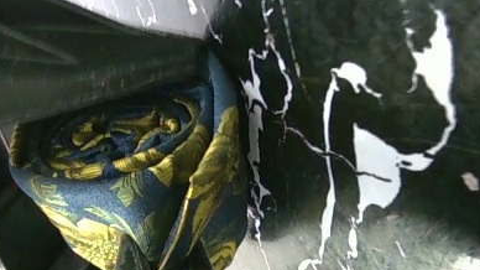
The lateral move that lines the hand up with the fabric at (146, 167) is 6 millimeters to the left.
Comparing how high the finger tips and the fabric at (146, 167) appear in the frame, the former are lower.
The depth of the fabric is 129 millimeters.
